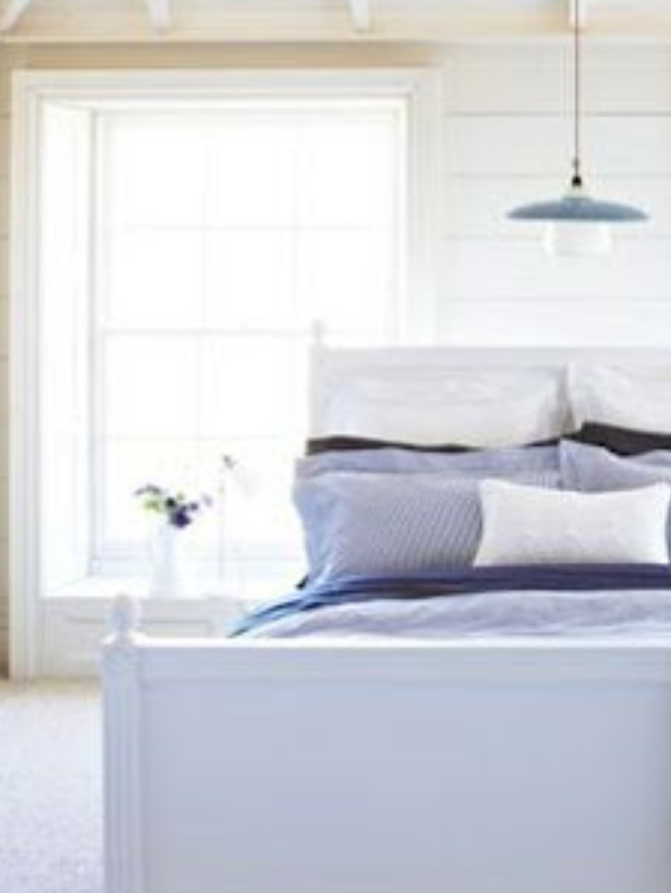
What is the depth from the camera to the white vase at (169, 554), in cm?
615.6
